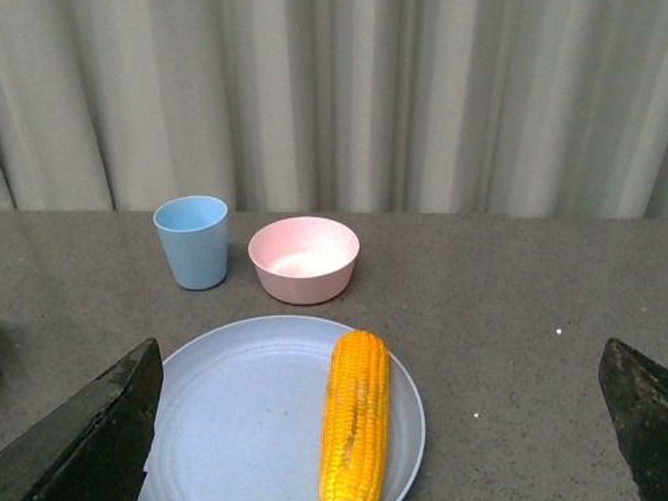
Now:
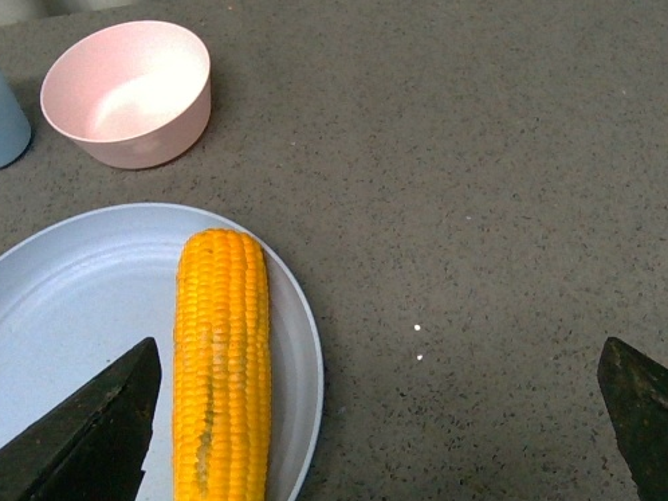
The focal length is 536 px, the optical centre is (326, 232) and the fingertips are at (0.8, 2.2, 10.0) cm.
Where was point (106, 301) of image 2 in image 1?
[270, 375]
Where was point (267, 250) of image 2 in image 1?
[391, 355]
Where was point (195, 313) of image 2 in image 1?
[346, 372]
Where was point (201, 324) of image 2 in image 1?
[351, 377]
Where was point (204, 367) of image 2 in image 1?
[352, 400]
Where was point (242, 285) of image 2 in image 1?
[378, 362]
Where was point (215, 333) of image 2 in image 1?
[360, 383]
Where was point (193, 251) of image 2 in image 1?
[347, 339]
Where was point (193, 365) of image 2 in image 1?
[344, 399]
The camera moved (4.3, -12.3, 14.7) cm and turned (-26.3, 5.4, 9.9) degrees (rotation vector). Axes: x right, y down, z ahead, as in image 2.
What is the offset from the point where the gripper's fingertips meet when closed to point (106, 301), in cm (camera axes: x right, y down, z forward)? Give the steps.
Same point in image 1: (270, 375)
Lens distortion: small
Corrected for the turn = (270, 375) rotated by (26.3, -5.4, -9.9) degrees = (223, 138)
Parallax in y = 138 - 301 = -163 px
Pixels from centre = 138 - 232 = -94 px
Depth = (focal length × move down - pixels from centre × move ahead) / parallax = (536 × (-12.3) - (-94) × 14.7) / (-163) = (-6592.8 - (-1381.8)) / (-163) = -5211 / (-163) = 32.0 cm
Right of the camera = (x - centre x) × depth / focal length = (106 - 326) × 32.0 / 536 = -13.1 cm
Down from the camera = (y - centre y) × depth / focal length = (301 - 232) × 32.0 / 536 = 4.1 cm
From the fingertips = (right, down, depth) - fingertips = (-13.1, 4.1, 32.0) - (0.8, 2.2, 10.0) = (-13.9, 1.9, 22.0) cm
Between the fingers? no
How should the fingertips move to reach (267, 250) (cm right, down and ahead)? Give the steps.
Same point in image 1: (391, 355)
Lens distortion: small
Corrected for the turn = (391, 355) rotated by (26.3, -5.4, -9.9) degrees = (338, 97)
Parallax in y = 97 - 250 = -153 px
Pixels from centre = 97 - 232 = -135 px
Depth = (focal length × move down - pixels from centre × move ahead) / parallax = (536 × (-12.3) - (-135) × 14.7) / (-153) = (-6592.8 - (-1984.5)) / (-153) = -4608.3 / (-153) = 30.1 cm
Right of the camera = (x - centre x) × depth / focal length = (267 - 326) × 30.1 / 536 = -3.3 cm
Down from the camera = (y - centre y) × depth / focal length = (250 - 232) × 30.1 / 536 = 1.0 cm
From the fingertips = (right, down, depth) - fingertips = (-3.3, 1.0, 30.1) - (0.8, 2.2, 10.0) = (-4.1, -1.2, 20.1) cm
Between the fingers? no
